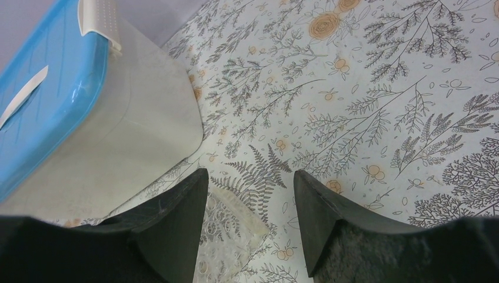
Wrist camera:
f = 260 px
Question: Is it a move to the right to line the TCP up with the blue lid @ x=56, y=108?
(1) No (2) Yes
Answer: 1

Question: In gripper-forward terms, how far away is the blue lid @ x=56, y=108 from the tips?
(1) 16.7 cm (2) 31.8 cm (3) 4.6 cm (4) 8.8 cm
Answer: 4

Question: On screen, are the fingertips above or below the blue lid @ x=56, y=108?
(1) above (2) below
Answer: 2

